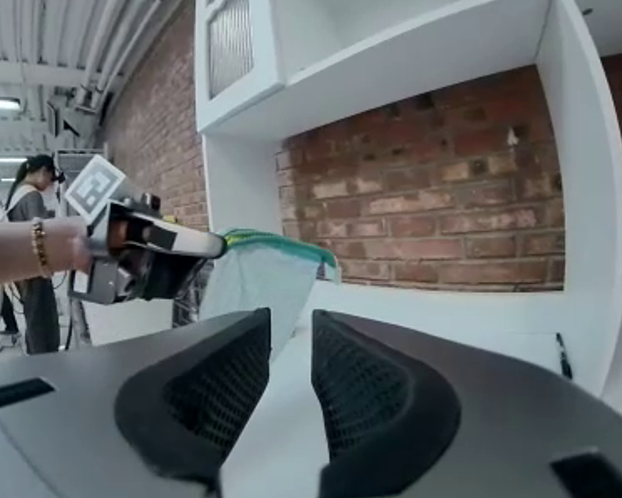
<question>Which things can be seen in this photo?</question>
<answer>A white cabinet, a brick wall, a clear bag with a green edge, two grippers, a black pen-like object, a bare arm and a person in the background are in view.</answer>
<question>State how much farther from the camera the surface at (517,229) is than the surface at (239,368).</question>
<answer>15 inches</answer>
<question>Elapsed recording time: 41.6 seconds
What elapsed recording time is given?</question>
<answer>41.6 seconds</answer>
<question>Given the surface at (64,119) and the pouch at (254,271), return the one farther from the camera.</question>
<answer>the surface at (64,119)</answer>
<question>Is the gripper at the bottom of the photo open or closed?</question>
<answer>The gripper is slightly open, with a gap between its two jaws.</answer>
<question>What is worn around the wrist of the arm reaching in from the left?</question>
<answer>A beaded bracelet</answer>
